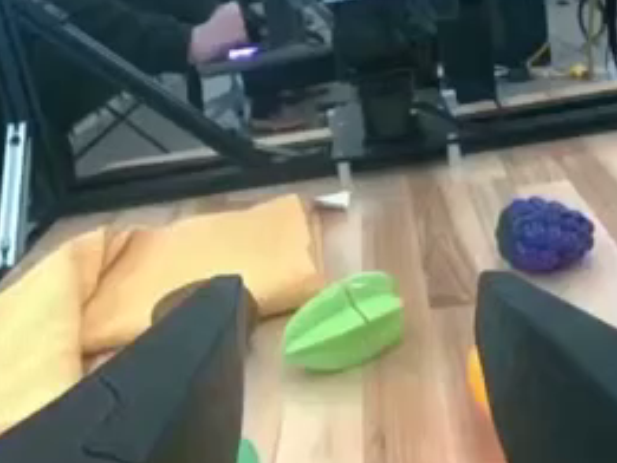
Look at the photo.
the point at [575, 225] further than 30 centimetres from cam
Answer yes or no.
Yes.
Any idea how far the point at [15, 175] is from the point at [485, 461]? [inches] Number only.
21.7
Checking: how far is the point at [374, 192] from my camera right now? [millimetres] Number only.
700
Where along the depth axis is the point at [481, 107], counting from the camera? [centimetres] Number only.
84.5
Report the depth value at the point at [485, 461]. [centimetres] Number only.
36.3
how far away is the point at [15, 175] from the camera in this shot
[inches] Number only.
29.2
